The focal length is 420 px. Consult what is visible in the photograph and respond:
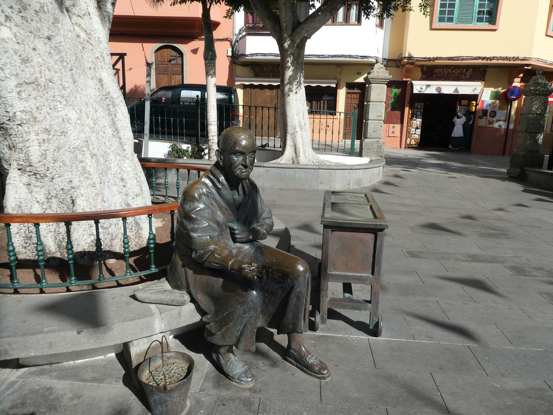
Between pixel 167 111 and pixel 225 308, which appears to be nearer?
pixel 225 308

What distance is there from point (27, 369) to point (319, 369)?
194 cm

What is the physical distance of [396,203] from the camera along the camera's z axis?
8.26m

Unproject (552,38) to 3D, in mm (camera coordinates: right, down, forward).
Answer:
(11592, -7077, 17445)

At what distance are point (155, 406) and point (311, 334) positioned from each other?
1.42m

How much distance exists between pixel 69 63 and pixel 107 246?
68.1 inches

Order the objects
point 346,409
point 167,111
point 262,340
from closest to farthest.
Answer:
point 346,409
point 262,340
point 167,111

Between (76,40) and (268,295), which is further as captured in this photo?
(76,40)

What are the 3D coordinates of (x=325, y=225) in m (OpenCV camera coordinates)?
(0.38, 0.14, 3.24)

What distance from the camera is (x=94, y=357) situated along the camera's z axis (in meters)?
2.93

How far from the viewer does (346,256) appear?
3.32 metres

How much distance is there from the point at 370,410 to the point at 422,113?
1920 centimetres

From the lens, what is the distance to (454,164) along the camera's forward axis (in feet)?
47.6

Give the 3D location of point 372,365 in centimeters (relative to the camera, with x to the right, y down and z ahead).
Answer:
(68, 112, 296)

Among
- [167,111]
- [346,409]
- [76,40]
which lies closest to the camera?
[346,409]

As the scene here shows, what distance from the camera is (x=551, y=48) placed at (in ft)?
57.5

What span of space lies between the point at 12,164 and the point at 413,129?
18204mm

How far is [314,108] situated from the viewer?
18921 mm

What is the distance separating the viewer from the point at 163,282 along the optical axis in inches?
120

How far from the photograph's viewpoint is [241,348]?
8.86ft

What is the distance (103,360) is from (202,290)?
881mm

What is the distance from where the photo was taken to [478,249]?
18.0ft

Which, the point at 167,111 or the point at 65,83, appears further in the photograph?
the point at 167,111
